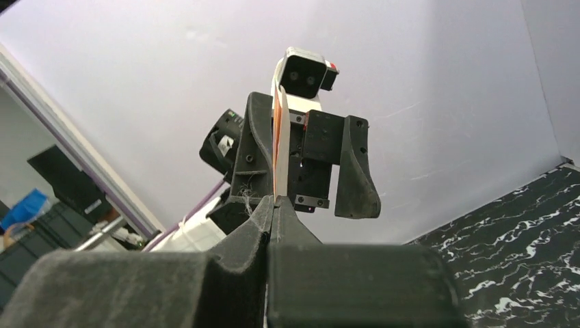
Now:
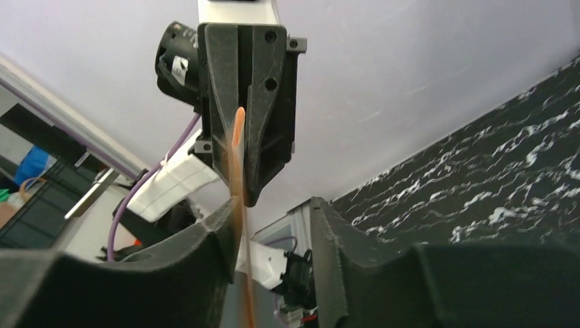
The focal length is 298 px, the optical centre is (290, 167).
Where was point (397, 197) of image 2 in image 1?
hidden
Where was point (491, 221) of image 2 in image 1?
[497, 310]
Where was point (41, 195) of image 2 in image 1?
[24, 242]
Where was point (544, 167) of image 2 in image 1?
[544, 260]
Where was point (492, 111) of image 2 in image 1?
[489, 203]
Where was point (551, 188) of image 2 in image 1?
[554, 282]
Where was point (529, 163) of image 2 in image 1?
[529, 256]
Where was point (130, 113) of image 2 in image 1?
[154, 167]
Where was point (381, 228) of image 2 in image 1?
hidden
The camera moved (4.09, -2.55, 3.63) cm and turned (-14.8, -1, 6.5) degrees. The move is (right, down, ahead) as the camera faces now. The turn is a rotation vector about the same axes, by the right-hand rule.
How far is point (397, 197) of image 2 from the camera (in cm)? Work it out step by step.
In image 1: hidden, so can't triangulate
Depth by eye ≈ 71.3 cm
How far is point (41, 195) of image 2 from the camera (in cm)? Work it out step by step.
In image 1: (24, 242)
Lens distortion: small
With the camera's turn undone = (24, 242) rotated by (14.8, 1, -6.5) degrees = (49, 191)
Parallax in x = 49 - 41 = 8 px, too small to triangulate
Depth by eye ≈ 221.1 cm
